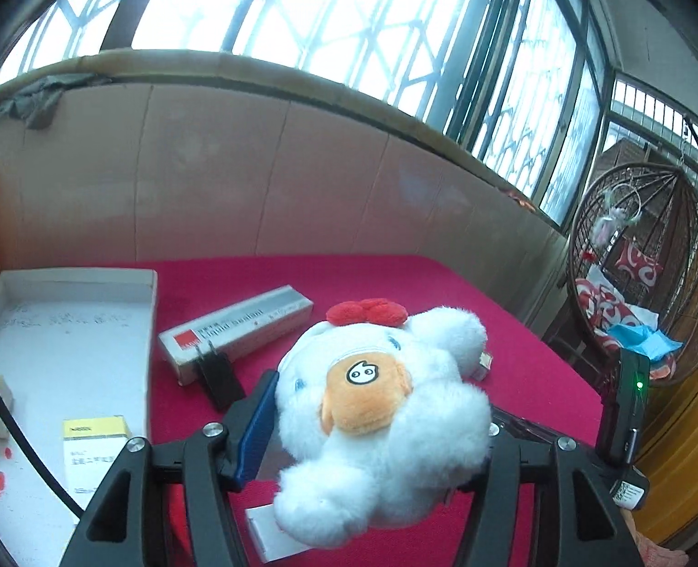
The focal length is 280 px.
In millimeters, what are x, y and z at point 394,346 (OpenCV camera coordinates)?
(15, 21, 93)

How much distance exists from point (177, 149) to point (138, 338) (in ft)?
0.808

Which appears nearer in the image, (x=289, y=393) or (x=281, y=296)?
(x=289, y=393)

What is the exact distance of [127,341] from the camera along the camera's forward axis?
0.717 ft

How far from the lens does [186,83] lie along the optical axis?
0.260 m

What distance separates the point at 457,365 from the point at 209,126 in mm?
394

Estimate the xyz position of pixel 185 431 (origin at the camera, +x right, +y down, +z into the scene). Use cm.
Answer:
(-13.1, 11.6, 17.3)

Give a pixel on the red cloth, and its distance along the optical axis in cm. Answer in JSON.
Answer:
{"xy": [515, 357], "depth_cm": 41.4}

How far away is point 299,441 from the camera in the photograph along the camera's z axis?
76mm

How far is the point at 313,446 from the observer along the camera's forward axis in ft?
0.239

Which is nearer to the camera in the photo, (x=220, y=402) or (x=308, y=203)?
(x=220, y=402)

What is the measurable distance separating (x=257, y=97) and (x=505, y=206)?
32.87 inches

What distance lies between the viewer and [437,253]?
0.740 m

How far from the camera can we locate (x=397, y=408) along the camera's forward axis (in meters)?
0.069

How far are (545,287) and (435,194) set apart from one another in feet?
5.887

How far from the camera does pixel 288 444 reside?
0.080 meters

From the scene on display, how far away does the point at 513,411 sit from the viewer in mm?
297

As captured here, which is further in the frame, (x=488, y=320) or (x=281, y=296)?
(x=488, y=320)
